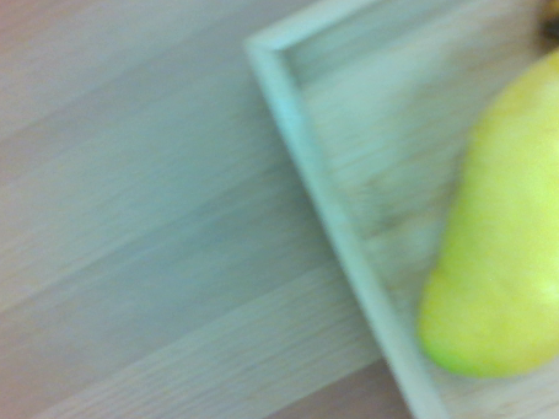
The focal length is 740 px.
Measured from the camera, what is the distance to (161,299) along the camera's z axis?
0.287m

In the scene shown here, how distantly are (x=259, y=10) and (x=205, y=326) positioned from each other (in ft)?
0.398

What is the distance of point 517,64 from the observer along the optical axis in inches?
10.35

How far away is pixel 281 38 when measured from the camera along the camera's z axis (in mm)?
231

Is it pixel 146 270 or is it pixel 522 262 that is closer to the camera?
pixel 522 262

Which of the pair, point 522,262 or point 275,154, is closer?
point 522,262

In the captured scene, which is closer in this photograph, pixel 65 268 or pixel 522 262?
pixel 522 262

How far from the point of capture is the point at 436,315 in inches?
9.59

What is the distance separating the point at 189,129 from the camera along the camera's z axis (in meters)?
0.280

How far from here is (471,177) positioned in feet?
0.751

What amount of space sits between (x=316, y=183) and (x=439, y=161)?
5.7 cm

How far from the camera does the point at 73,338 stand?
0.953 ft

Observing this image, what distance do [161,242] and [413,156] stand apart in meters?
0.100

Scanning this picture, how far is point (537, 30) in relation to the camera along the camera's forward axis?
261 millimetres

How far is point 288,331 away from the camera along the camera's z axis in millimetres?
287

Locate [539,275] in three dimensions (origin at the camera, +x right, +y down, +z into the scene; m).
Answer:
(0.076, 0.019, 0.219)

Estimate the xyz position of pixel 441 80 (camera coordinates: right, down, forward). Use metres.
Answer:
(0.058, -0.046, 0.265)

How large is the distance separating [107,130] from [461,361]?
0.152m

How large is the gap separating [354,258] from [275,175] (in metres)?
0.058

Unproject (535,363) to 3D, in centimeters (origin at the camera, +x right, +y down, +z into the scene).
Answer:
(8.0, 4.8, 23.9)

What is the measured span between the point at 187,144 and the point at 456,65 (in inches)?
4.04
